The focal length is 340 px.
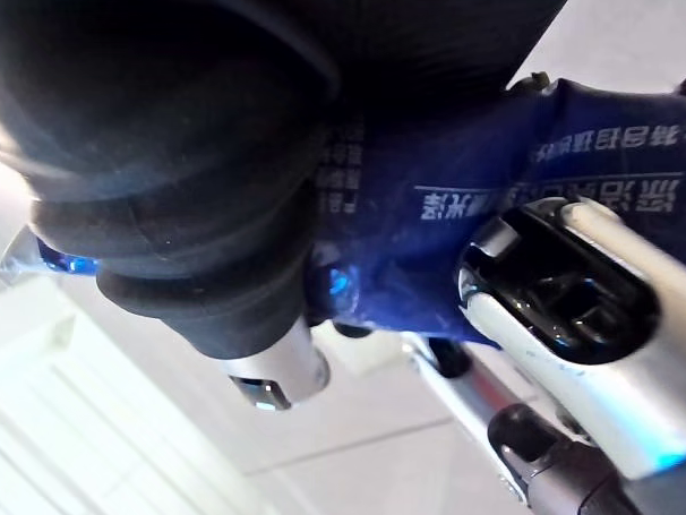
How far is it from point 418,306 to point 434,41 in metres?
0.063

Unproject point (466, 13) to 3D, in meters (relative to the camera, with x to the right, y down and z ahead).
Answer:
(0.025, -0.049, 0.072)

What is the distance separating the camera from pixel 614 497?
113 mm

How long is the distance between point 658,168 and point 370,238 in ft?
0.236

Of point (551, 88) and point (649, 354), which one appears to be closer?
point (649, 354)

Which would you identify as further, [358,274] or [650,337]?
[358,274]

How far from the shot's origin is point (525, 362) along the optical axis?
0.075 meters

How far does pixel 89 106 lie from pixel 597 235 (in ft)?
0.302

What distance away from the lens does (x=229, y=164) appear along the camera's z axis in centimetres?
6.3

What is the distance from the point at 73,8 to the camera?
42 mm

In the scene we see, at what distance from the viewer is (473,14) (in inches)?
2.84

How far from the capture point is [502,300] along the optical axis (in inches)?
3.17

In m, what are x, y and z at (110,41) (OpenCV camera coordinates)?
(-0.032, -0.029, 0.047)

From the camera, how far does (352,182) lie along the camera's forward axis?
91 millimetres

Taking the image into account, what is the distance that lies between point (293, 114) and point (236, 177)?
0.057ft

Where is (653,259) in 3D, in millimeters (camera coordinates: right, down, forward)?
(58, 0, 65)

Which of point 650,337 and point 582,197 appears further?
point 582,197

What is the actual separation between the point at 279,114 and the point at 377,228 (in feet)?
0.132

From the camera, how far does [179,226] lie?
0.208 ft

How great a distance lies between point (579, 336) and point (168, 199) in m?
0.081

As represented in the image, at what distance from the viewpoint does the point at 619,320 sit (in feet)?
0.206
